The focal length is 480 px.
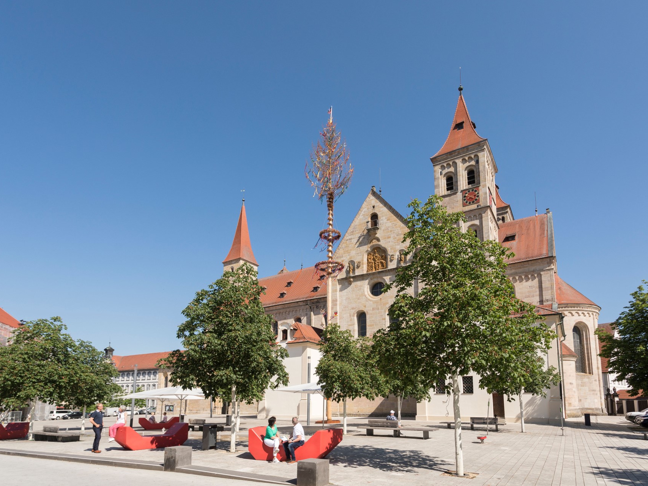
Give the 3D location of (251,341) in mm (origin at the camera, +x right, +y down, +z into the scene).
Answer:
(-2585, 3533, 17182)

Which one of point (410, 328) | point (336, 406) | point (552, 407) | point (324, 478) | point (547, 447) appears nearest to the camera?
point (324, 478)

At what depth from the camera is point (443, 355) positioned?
1403 cm

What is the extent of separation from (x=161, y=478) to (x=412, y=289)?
30.9m

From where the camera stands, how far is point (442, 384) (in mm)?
34063

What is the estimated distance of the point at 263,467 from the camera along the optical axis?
13714 mm

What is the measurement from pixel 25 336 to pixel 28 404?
3342 millimetres

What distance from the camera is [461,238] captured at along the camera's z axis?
14.9 m

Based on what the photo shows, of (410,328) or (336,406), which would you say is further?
(336,406)

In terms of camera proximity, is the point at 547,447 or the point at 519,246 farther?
the point at 519,246

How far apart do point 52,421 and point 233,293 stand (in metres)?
49.9

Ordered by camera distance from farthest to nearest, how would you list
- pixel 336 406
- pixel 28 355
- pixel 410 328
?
pixel 336 406 → pixel 28 355 → pixel 410 328

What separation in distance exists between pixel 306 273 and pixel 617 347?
3429cm

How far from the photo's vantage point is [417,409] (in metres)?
36.9

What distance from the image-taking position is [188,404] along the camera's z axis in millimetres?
55885

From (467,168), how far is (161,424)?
3564cm

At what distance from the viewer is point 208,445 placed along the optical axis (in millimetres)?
17598

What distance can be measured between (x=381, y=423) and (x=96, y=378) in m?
14.5

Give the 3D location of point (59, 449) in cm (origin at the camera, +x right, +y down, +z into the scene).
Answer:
(-1017, 793, 1827)

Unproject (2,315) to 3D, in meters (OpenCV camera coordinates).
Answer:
(-39.89, 9.04, 58.89)

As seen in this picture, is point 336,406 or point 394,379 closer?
point 394,379

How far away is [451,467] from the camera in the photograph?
1371cm

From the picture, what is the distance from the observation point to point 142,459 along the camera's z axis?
49.6 feet
